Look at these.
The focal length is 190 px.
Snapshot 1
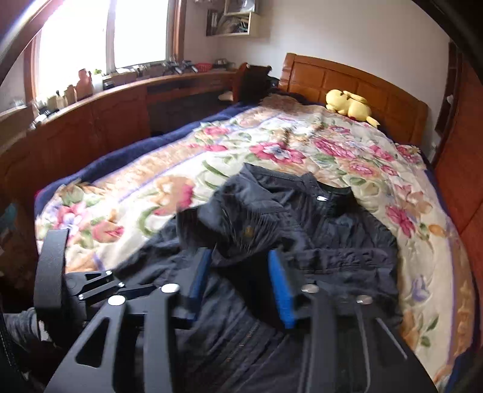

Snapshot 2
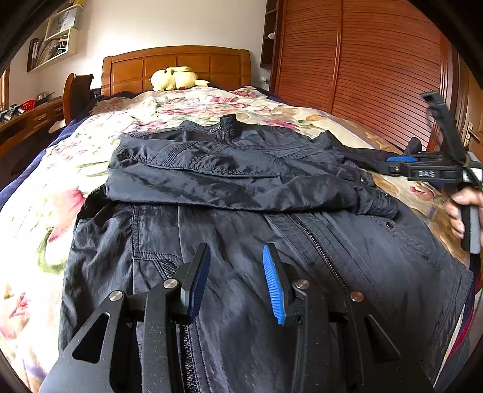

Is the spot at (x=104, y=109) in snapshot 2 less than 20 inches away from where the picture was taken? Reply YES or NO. NO.
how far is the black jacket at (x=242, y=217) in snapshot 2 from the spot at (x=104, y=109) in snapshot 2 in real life 50.0 inches.
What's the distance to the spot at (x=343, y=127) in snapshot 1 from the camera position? 45.3 inches.
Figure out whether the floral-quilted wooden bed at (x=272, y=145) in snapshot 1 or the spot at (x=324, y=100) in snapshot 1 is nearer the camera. The floral-quilted wooden bed at (x=272, y=145) in snapshot 1.
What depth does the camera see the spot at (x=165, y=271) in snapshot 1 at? 12.3 inches.
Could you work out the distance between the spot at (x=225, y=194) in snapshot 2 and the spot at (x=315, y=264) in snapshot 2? 5.0 inches.
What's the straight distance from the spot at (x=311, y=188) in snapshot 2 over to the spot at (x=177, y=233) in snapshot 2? 6.5 inches.
